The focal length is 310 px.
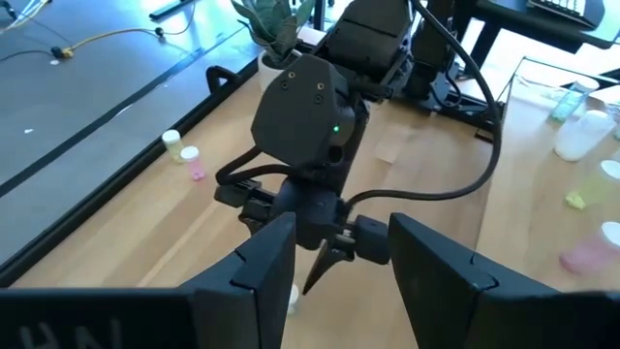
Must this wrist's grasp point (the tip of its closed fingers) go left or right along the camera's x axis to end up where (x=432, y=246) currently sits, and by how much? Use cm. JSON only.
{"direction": "right", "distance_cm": 2.0}

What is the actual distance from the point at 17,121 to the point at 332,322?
233.3 cm

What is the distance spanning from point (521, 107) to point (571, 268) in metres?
0.269

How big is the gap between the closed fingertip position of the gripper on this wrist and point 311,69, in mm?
141

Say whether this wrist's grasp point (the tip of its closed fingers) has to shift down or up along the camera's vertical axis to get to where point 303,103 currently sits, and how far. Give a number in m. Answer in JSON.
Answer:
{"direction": "up", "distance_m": 0.070}

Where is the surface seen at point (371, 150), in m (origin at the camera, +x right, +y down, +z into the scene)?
(0.115, -0.052, 0.612)

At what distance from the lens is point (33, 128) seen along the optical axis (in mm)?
1810

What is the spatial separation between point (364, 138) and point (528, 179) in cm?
30.6

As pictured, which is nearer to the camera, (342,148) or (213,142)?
(342,148)

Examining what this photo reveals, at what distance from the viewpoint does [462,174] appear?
0.584 m

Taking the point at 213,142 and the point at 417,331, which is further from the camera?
the point at 213,142

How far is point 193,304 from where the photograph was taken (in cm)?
3.5

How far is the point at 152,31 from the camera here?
101.70 inches

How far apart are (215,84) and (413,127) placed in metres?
0.455

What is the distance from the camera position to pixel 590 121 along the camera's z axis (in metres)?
0.379

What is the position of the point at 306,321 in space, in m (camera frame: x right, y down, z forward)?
(-0.008, 0.190, 0.413)

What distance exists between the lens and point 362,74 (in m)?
0.266

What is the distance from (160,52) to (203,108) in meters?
2.152

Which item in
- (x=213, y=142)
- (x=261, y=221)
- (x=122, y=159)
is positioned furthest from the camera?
(x=122, y=159)

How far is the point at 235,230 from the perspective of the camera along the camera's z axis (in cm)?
49.3

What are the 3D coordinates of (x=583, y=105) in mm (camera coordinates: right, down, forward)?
(427, -114, 489)

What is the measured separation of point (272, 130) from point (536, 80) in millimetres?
514

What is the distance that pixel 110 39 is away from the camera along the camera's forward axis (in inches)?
97.79

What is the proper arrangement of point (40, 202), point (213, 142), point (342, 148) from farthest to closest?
point (40, 202) > point (213, 142) > point (342, 148)

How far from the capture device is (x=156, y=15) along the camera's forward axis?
8.958 ft

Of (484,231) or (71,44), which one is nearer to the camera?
(484,231)

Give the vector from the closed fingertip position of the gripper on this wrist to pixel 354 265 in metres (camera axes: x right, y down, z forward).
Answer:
(0.051, 0.111, 0.356)
